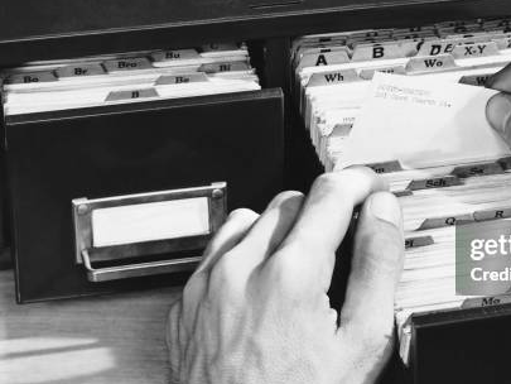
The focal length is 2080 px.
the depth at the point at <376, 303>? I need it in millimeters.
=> 878 mm
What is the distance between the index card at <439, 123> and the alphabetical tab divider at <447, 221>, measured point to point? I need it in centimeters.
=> 6.2 cm
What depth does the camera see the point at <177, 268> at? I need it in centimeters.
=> 101.9 cm
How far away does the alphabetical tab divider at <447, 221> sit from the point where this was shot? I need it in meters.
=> 0.923 m
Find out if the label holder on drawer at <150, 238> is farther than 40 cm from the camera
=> yes
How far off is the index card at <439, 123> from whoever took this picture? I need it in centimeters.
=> 96.7 cm
